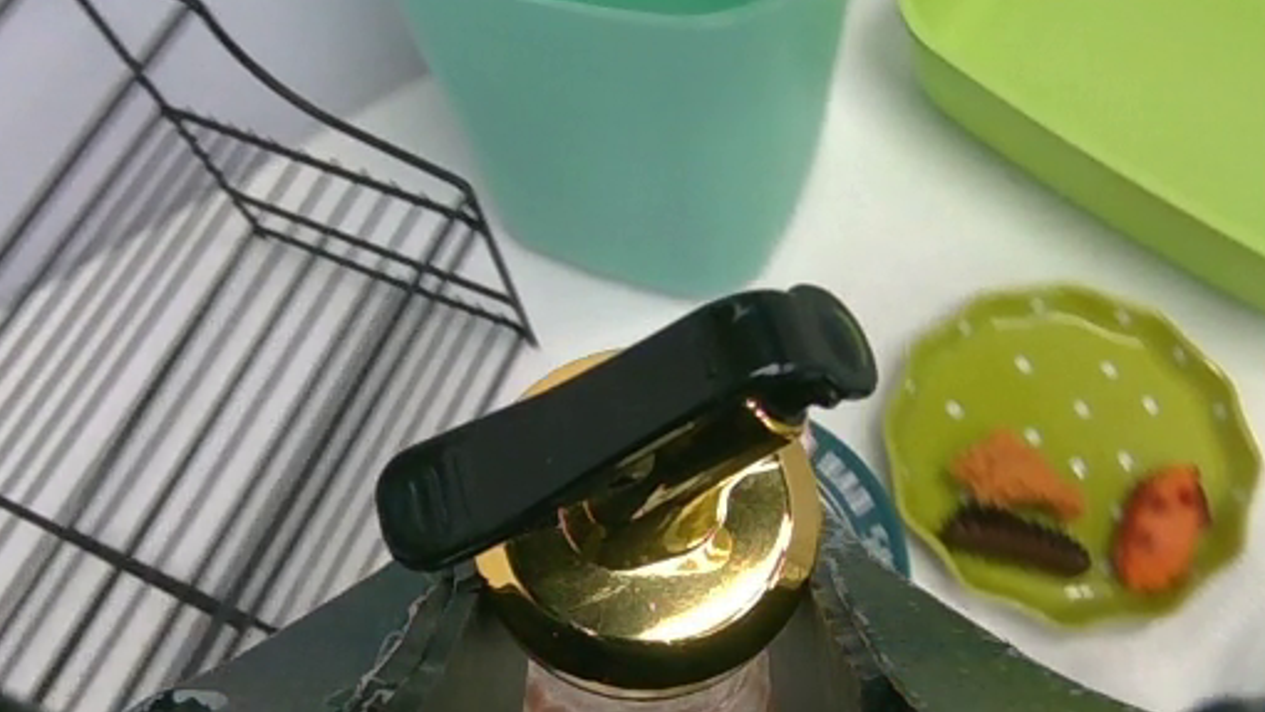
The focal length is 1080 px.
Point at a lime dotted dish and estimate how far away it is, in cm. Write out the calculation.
Pixel: (1060, 365)
Edge pixels: (898, 386), (1245, 521)
Apparent span = √((1245 − 898)² + (521 − 386)²) = 372 px
Physical span ≈ 19.0 cm
Depth = focal length × physical span ÷ apparent span = 1080 × 19.0 ÷ 372 = 55.2 cm
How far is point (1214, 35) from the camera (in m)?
0.699
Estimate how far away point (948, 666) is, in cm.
8.2
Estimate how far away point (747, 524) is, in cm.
11.0
